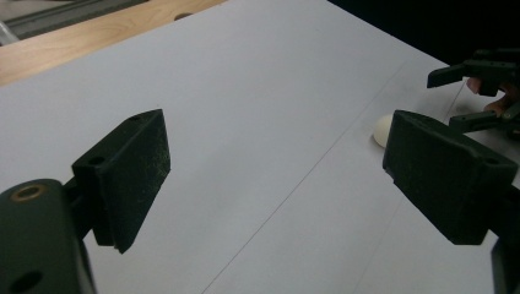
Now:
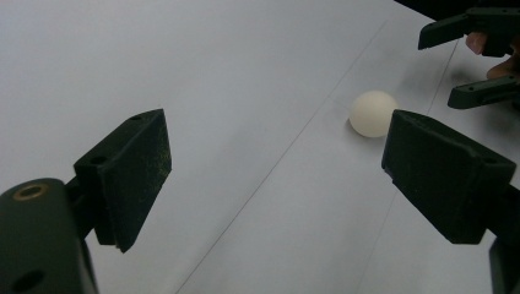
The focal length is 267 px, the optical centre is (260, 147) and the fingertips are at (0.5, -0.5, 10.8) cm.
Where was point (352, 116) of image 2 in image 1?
[375, 133]
